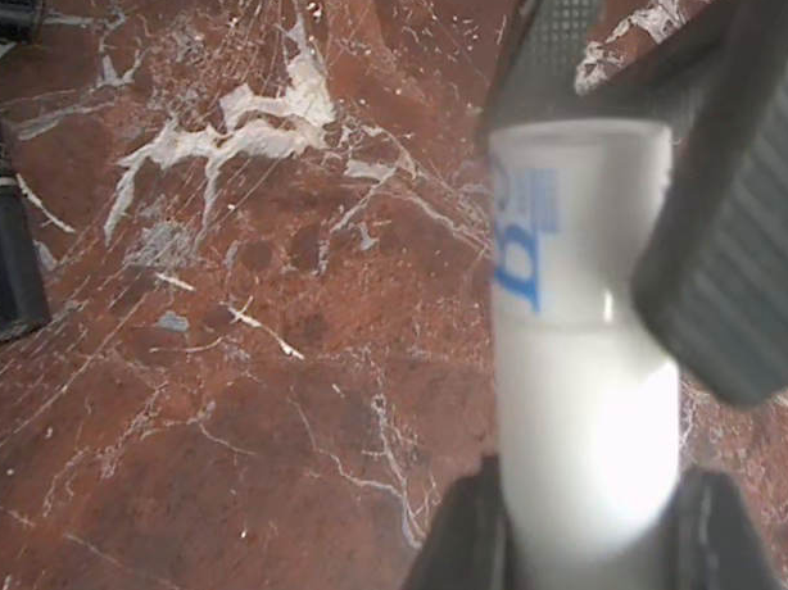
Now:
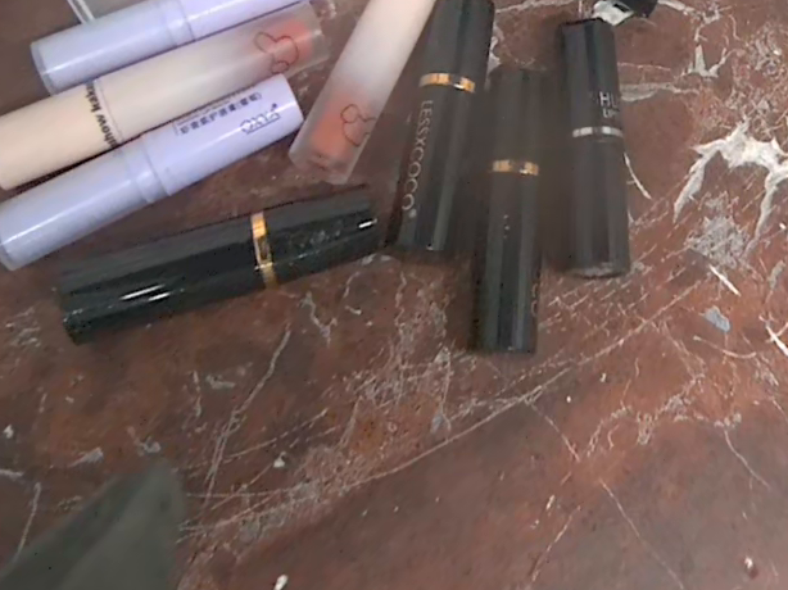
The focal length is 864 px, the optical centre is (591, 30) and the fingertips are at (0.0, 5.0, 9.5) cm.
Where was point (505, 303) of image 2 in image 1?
out of view
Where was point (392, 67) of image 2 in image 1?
out of view
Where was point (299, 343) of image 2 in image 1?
out of view
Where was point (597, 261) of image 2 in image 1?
[5, 323]
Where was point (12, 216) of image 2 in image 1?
out of view
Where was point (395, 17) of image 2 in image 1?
out of view
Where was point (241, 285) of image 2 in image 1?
out of view
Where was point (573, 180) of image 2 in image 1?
out of view
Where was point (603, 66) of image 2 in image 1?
out of view
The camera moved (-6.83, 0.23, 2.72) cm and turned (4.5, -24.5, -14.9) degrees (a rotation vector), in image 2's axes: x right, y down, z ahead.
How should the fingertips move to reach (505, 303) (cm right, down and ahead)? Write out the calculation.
Same point in image 1: out of view, so can't triangulate
Estimated depth ≈ 23.7 cm
Right of the camera ≈ -2.3 cm
Down from the camera ≈ 7.0 cm
Offset = (right, down, depth) − fingertips = (-2.3, 7.0, 23.7) − (0.0, 5.0, 9.5) = (-2.3, 2.0, 14.2) cm
Would closing now pinch that exact spot? no
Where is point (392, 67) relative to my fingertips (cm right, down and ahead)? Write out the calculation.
Same point in image 1: out of view, so can't triangulate
Estimated depth ≈ 26.5 cm
Right of the camera = (x − centre x) × depth / focal length = (392 − 591) × 26.5 / 864 = -6.1 cm
Down from the camera = (y − centre y) × depth / focal length = (67 − 30) × 26.5 / 864 = 1.1 cm
Offset = (right, down, depth) − fingertips = (-6.1, 1.1, 26.5) − (0.0, 5.0, 9.5) = (-6.1, -3.9, 17.0) cm
Would closing now pinch that exact spot? no
